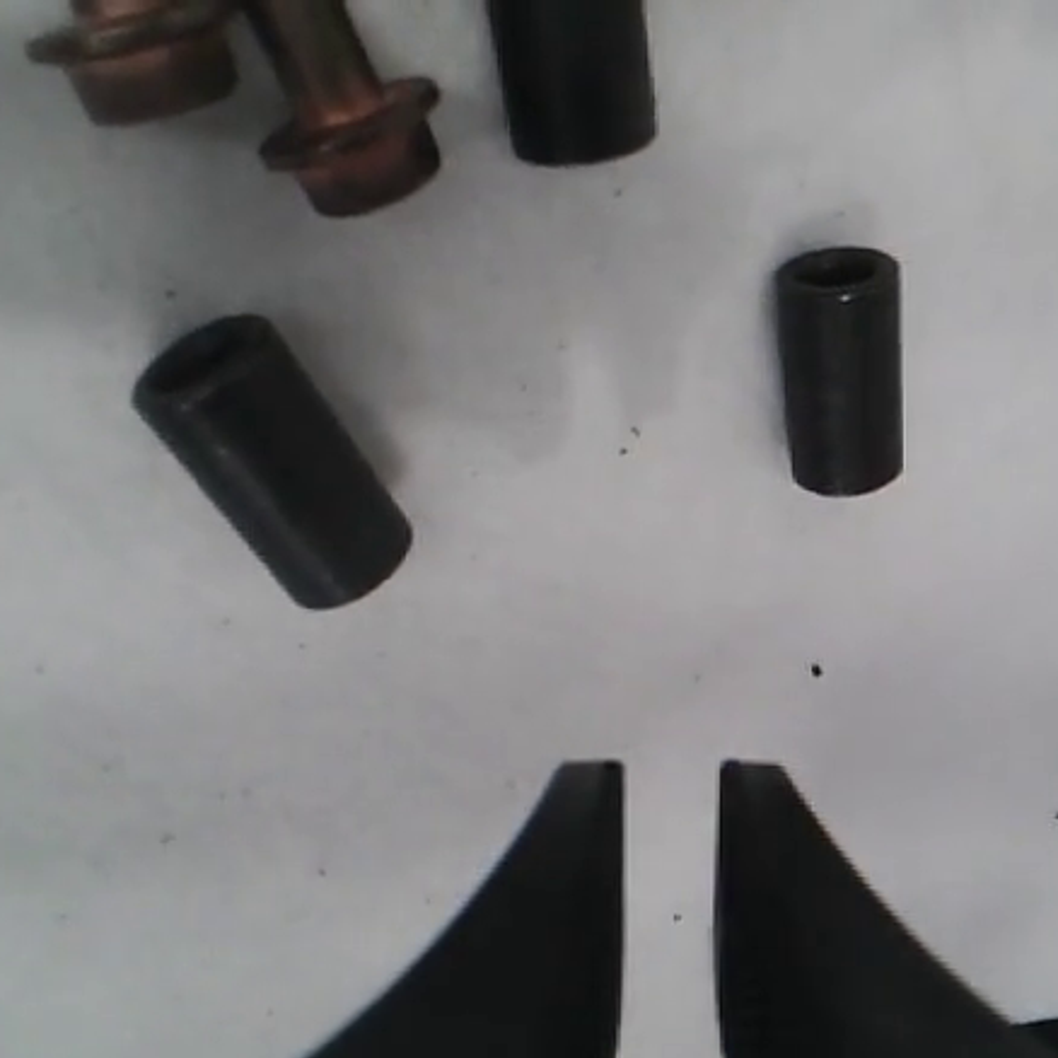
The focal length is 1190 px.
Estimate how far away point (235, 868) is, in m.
0.18
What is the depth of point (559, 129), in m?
0.14
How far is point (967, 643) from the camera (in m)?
0.23
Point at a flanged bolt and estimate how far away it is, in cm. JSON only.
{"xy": [349, 136], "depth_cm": 12.4}
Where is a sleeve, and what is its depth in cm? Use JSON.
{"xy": [568, 73], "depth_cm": 13.2}
